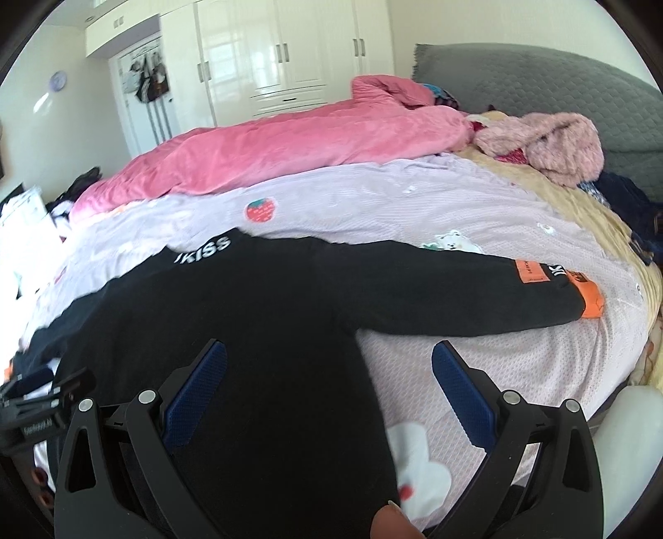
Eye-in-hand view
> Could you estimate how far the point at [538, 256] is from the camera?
271 millimeters
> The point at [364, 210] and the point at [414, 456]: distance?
340 millimeters
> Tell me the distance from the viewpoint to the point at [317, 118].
534 millimeters
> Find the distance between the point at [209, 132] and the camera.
550 millimeters
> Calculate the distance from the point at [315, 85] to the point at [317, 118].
2246 millimeters
